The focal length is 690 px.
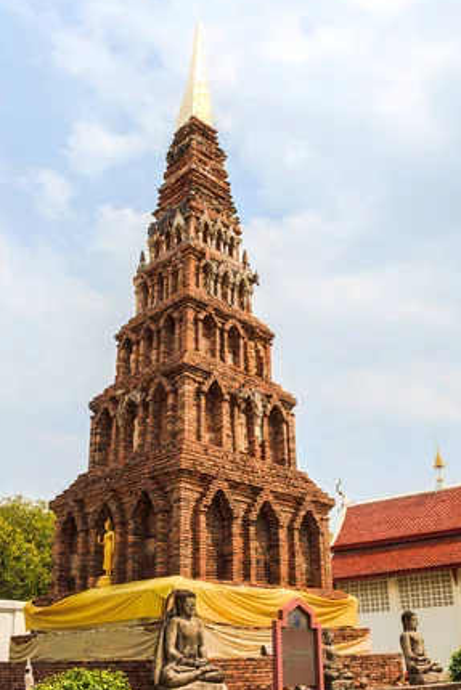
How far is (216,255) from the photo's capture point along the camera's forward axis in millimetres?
24258

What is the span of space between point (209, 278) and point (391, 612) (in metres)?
17.0

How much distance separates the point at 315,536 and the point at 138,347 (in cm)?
846

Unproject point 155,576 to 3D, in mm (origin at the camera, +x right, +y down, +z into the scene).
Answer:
(-1916, 5879, 17254)

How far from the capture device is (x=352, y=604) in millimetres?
19072

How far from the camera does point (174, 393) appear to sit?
65.3 ft

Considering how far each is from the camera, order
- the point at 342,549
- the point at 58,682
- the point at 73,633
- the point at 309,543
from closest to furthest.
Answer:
the point at 58,682
the point at 73,633
the point at 309,543
the point at 342,549

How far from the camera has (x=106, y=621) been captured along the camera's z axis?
15.9 metres

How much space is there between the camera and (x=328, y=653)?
15.1 m

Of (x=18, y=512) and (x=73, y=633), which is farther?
(x=18, y=512)

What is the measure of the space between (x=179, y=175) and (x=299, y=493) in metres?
13.5

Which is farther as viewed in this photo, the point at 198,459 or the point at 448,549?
the point at 448,549

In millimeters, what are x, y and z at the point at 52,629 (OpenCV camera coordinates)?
(-4578, 7313, 17473)

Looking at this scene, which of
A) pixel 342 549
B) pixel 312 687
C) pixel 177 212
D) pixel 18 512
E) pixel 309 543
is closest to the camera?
pixel 312 687

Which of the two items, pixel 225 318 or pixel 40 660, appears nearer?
pixel 40 660

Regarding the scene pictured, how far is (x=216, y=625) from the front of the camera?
15.2m

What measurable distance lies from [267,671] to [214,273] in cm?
1339

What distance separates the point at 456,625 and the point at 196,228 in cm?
1898

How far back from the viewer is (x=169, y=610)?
1313cm

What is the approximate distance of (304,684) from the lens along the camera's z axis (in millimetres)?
12529

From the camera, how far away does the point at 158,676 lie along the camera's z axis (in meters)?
12.0

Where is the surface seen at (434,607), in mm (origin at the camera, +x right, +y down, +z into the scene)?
(8648, 11123, 28351)

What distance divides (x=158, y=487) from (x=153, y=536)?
4.88ft
